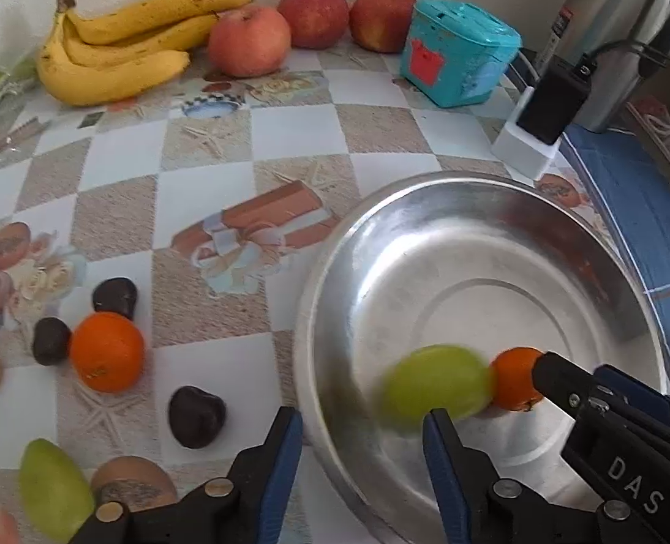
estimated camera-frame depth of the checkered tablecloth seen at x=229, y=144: 25.3cm
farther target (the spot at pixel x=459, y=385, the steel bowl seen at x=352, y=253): the steel bowl seen at x=352, y=253
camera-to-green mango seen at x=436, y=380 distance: 15.9cm
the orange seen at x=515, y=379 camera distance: 16.4cm
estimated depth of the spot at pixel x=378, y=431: 17.1cm
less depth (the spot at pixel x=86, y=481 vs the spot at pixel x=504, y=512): the spot at pixel x=504, y=512
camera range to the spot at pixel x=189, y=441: 14.9cm
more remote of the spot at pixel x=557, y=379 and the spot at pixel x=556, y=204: the spot at pixel x=556, y=204
